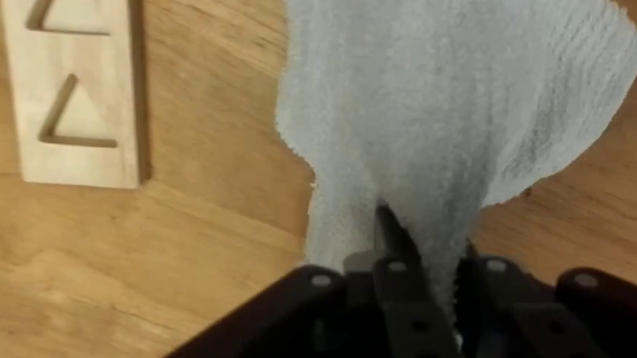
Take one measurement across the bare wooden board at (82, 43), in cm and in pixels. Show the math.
Physical size ≈ 5.7 cm
Edge pixels: (7, 47), (140, 40)
Apparent size = √((140 − 7)² + (47 − 40)²) = 133 px
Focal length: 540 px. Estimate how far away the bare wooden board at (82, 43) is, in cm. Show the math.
Depth = focal length × physical size ÷ apparent size = 540 × 5.7 ÷ 133 = 23.1 cm
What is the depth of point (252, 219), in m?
0.267
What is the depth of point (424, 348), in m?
0.088
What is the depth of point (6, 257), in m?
0.275
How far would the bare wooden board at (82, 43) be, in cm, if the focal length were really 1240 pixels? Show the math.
Depth = focal length × physical size ÷ apparent size = 1240 × 5.7 ÷ 133 = 53.1 cm
